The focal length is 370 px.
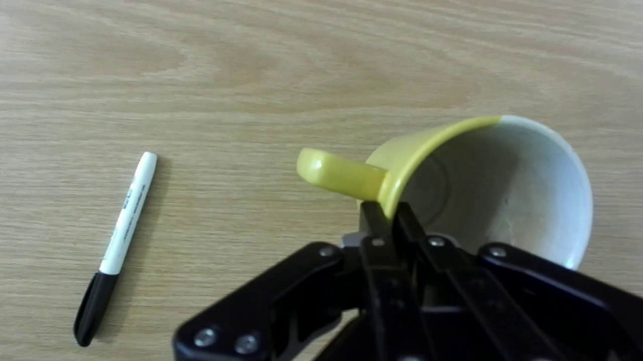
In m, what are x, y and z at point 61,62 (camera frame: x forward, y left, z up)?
(0.245, 0.173, 0.080)

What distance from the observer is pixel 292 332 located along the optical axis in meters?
0.10

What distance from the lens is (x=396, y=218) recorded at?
0.511 ft

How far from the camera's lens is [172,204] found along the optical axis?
0.860 ft

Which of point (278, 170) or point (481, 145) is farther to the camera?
point (278, 170)

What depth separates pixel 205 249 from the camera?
26.8cm

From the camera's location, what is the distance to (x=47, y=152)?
0.25m

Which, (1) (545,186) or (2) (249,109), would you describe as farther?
(2) (249,109)

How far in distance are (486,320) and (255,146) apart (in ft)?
0.69

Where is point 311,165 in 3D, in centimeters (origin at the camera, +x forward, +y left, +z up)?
(17.7, 0.5, 0.8)

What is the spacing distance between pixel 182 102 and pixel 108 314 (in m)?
0.16

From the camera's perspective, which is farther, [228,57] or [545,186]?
[228,57]

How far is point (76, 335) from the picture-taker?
250mm

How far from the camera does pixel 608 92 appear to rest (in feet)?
1.01

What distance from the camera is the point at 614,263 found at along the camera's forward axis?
1.053ft

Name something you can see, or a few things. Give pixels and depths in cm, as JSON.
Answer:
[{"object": "marker", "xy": [125, 220], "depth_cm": 25.0}]

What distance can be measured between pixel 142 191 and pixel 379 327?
0.724 feet

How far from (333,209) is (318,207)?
0.46 inches
